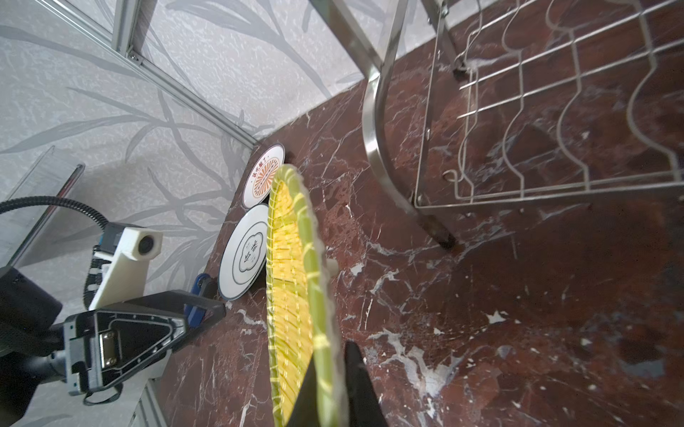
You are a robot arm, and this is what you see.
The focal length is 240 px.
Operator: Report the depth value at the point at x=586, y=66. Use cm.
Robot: about 23 centimetres
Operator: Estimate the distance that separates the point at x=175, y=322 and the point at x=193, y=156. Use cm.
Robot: about 66 centimetres
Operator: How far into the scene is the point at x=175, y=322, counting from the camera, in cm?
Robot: about 23 centimetres
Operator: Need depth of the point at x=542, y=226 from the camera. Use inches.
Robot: about 8 inches
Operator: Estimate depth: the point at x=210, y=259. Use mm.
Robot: about 686 millimetres
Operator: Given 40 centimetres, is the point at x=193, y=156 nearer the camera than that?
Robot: no
